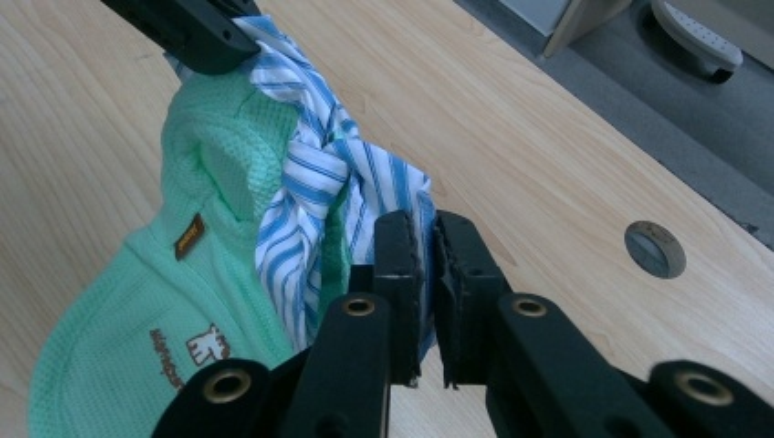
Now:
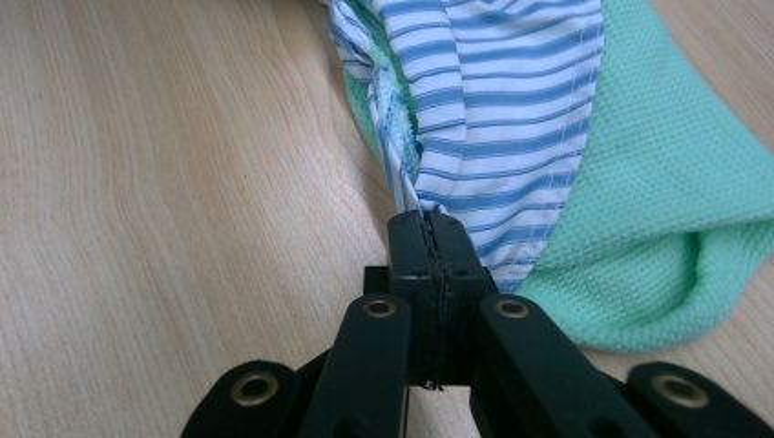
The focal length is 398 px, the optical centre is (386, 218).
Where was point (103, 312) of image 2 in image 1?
out of view
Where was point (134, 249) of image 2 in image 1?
out of view
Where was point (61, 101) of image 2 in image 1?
out of view
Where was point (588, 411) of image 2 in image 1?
on the gripper
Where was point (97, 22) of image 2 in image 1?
out of view
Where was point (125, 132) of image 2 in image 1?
out of view
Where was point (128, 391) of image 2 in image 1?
out of view
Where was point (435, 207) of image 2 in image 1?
moved
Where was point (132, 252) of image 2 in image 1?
out of view
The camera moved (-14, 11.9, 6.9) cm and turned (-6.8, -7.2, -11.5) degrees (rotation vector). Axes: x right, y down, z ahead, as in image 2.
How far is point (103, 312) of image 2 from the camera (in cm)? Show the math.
Same point in image 1: out of view, so can't triangulate
Estimated depth ≈ 10.9 cm
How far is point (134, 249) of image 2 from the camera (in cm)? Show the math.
Same point in image 1: out of view, so can't triangulate
Estimated depth ≈ 11.6 cm
